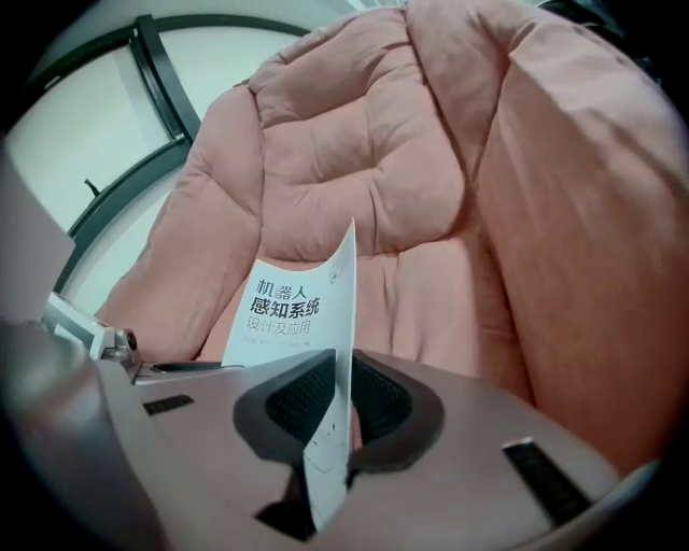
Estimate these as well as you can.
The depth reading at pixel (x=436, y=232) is 177 mm.
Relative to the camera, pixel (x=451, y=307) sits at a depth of 125 mm.
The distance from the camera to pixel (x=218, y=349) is 173 mm.
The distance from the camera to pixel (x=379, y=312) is 176 mm.
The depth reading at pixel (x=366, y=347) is 155 mm.
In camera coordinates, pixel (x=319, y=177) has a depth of 264 mm.
